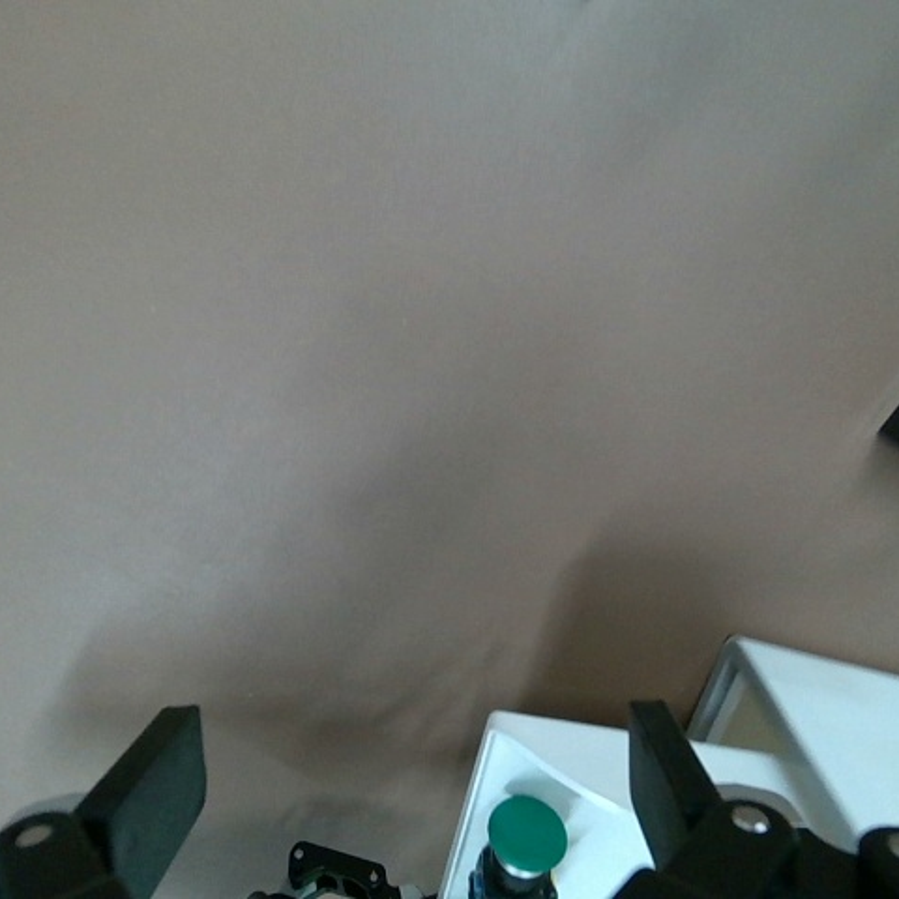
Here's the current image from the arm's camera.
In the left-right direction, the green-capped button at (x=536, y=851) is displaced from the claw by 0.050 meters to the right.
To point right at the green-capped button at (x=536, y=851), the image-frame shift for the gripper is down.
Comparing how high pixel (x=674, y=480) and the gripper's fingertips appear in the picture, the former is higher.
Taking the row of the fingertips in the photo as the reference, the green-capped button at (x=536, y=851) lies below it.
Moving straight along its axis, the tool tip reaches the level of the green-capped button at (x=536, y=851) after 0.189 meters.
